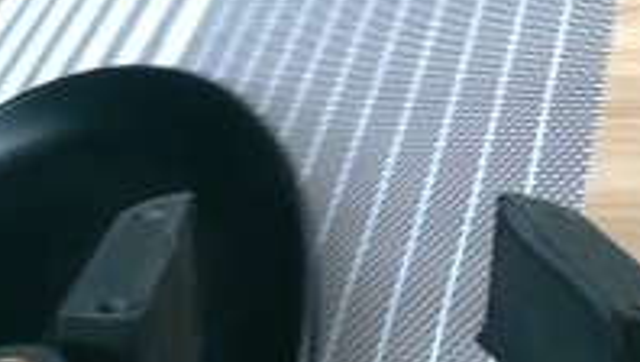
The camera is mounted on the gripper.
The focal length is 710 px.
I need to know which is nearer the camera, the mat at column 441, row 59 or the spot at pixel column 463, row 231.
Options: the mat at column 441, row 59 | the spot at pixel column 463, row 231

the spot at pixel column 463, row 231

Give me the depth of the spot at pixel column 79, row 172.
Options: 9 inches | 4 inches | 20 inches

9 inches

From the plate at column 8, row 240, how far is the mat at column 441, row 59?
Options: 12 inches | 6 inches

6 inches

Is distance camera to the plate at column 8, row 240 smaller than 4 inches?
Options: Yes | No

No

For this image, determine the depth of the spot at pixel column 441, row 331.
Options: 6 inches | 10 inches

6 inches

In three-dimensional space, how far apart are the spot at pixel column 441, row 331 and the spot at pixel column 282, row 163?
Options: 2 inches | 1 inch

2 inches

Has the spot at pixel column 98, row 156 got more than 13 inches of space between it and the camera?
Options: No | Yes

No

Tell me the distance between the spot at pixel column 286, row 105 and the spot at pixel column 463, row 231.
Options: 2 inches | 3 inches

3 inches

